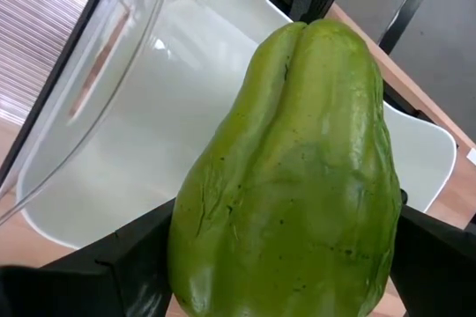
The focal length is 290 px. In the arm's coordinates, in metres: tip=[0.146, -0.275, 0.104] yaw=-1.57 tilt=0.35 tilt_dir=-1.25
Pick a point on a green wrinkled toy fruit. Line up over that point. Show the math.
Green wrinkled toy fruit: at (286, 215)
Where the gripper would land: (281, 208)
Offset right in the picture ≈ -0.014 m
Offset up in the picture ≈ 0.014 m (measured parallel to the ground, though from here the point appears below the landing spot)
Picture right, in the arm's axes = (cos(yaw), sin(yaw)) = (cos(-1.57), sin(-1.57)) = (0.001, -1.000)
Picture up, in the arm's axes = (-sin(yaw), cos(yaw)) = (1.000, 0.001)
Move = offset right · picture right + offset up · picture up = -0.014 · (0.001, -1.000) + 0.014 · (1.000, 0.001) = (0.014, 0.014) m
Goal = tip + move = (0.146, -0.275) + (0.014, 0.014) = (0.160, -0.261) m
Distance to move = √(0.014² + 0.014²) = 0.01980 m
Already lined up (within 0.02 m)? 0.01980 < 0.02, so yes
